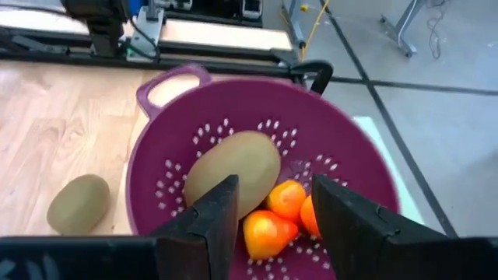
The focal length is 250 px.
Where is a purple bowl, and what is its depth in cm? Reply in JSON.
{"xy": [327, 124], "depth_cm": 18.4}
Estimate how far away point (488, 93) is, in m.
2.33
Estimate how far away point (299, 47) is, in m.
2.18
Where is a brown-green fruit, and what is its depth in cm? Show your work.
Position in the image: (232, 169)
Edges: (208, 151), (259, 202)
Size in pixels = √((259 - 208)² + (202 - 151)²) = 72 px
Actual size ≈ 4.7 cm
Depth = focal length × actual size / size in pixels = 250 × 4.7 / 72 = 16.3 cm
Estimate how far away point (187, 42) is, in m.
0.53
